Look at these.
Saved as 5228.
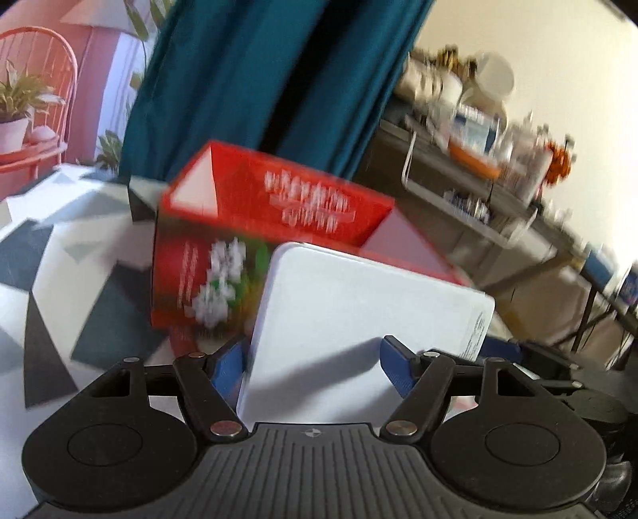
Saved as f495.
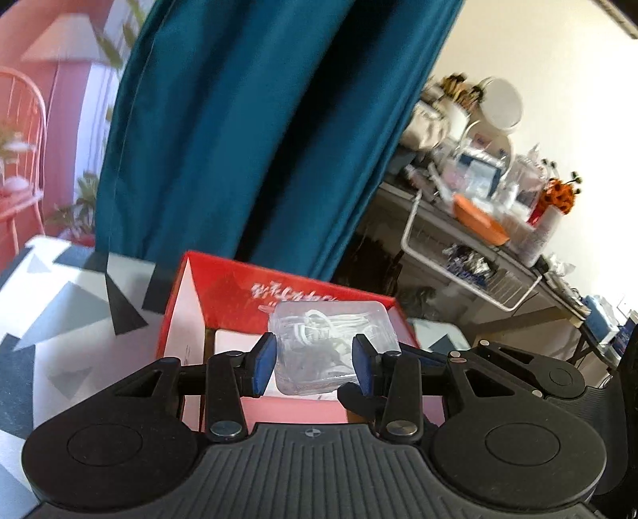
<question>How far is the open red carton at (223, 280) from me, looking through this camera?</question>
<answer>358 millimetres.</answer>
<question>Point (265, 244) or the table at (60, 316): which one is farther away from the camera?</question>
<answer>Point (265, 244).</answer>
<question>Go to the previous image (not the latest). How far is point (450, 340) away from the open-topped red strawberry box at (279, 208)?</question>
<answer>323 millimetres.</answer>
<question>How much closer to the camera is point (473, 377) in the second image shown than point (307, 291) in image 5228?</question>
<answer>55 millimetres.</answer>
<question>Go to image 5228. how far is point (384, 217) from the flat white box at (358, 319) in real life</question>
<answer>351 millimetres.</answer>
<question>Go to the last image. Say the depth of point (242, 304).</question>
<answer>383 millimetres.</answer>
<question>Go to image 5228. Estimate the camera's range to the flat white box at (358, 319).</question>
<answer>149 millimetres.</answer>
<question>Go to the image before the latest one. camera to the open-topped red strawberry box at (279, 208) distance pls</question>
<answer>434 millimetres.</answer>
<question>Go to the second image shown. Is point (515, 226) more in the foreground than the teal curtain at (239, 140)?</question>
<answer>Nope.</answer>
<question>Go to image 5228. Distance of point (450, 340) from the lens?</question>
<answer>178 millimetres.</answer>
